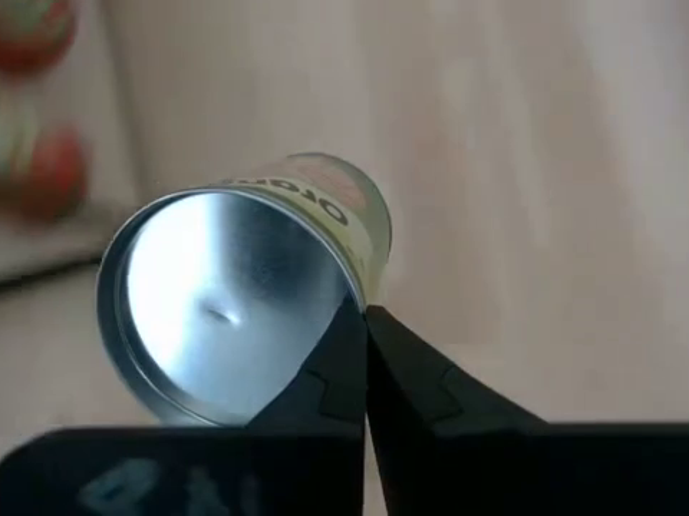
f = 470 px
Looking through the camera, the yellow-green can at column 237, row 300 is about 0.12 m away.
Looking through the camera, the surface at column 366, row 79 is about 0.29 m away.
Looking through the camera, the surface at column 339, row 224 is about 0.12 m away.
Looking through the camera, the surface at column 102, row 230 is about 0.24 m away.
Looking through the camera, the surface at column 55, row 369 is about 0.28 m away.
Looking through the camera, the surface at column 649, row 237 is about 0.28 m away.
